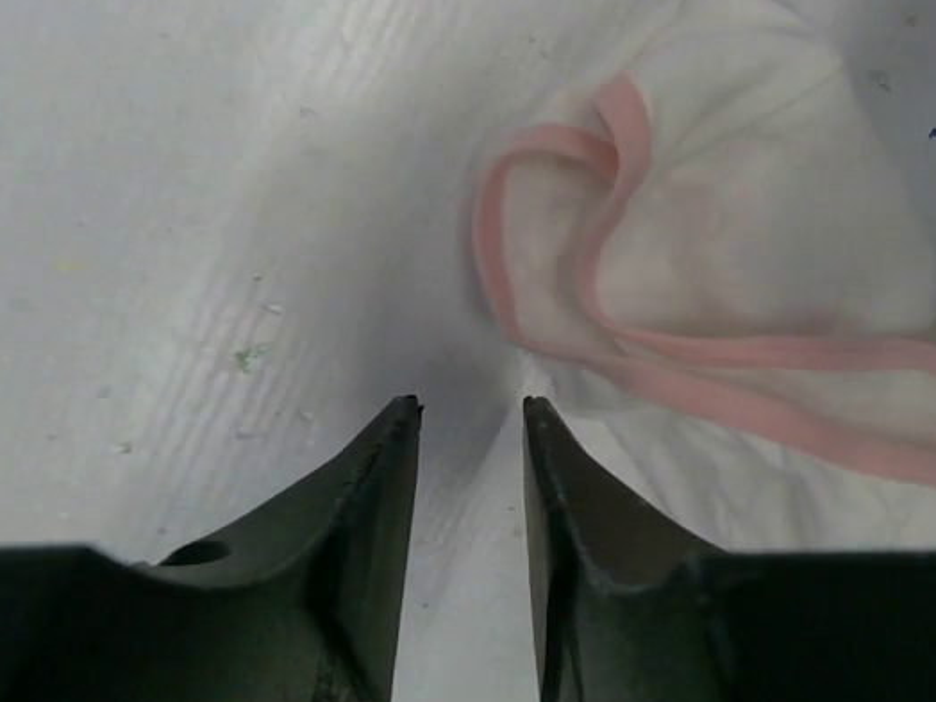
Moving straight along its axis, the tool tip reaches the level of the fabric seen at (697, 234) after 0.035m.
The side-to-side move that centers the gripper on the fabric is 0.051m right.
